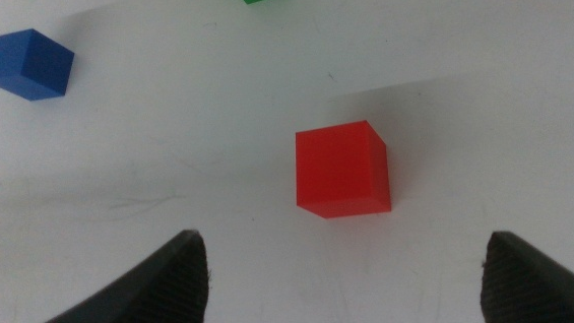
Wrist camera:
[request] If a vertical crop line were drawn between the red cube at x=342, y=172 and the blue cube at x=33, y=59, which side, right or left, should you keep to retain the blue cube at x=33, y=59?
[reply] Left
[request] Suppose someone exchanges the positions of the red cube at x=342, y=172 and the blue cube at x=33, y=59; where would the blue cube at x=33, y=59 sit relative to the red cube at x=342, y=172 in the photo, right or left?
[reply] Right
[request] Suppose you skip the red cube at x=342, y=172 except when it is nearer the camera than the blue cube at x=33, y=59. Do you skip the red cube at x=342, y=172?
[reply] No
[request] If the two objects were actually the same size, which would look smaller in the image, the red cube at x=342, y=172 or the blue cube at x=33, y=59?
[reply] The blue cube
